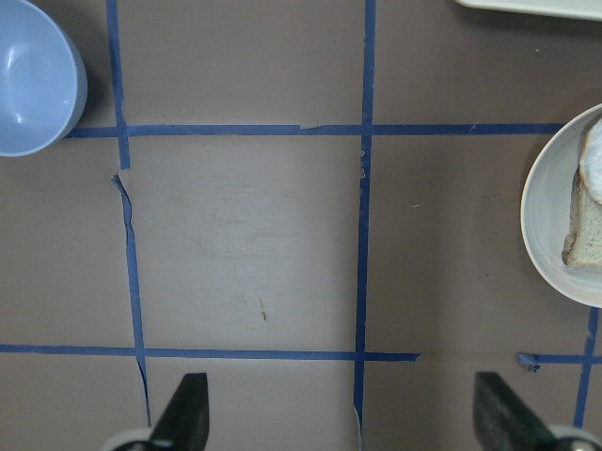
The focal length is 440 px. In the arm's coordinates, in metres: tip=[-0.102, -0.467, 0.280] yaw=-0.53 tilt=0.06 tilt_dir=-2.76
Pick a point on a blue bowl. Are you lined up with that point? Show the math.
Blue bowl: at (42, 72)
Spot straight below the gripper: (327, 238)
Offset right in the picture ~ -0.270 m
Offset up in the picture ~ 0.168 m
Picture right, in the arm's axes = (cos(yaw), sin(yaw)) = (cos(-0.53), sin(-0.53)) = (0.863, -0.506)
Picture up, in the arm's axes = (-sin(yaw), cos(yaw)) = (0.506, 0.863)
Move = offset right * picture right + offset up * picture up = -0.270 * (0.863, -0.506) + 0.168 * (0.506, 0.863) = (-0.148, 0.282) m
Target = tip + move = (-0.102, -0.467) + (-0.148, 0.282) = (-0.250, -0.185) m
Length of the move = sqrt((-0.148)**2 + 0.282**2) = 0.318 m
Lined up (within 0.02 m)? 0.318 >= 0.02, so no
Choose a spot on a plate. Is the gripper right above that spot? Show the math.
Plate: at (546, 193)
Spot straight below the gripper: (327, 238)
Offset right in the picture ~ 0.211 m
Offset up in the picture ~ 0.044 m
Picture right, in the arm's axes = (cos(yaw), sin(yaw)) = (cos(-0.53), sin(-0.53)) = (0.863, -0.506)
Picture up, in the arm's axes = (-sin(yaw), cos(yaw)) = (0.506, 0.863)
Move = offset right * picture right + offset up * picture up = 0.211 * (0.863, -0.506) + 0.044 * (0.506, 0.863) = (0.204, -0.069) m
Target = tip + move = (-0.102, -0.467) + (0.204, -0.069) = (0.102, -0.536) m
Length of the move = sqrt(0.204**2 + (-0.069)**2) = 0.215 m
Lined up (within 0.02 m)? 0.215 >= 0.02, so no
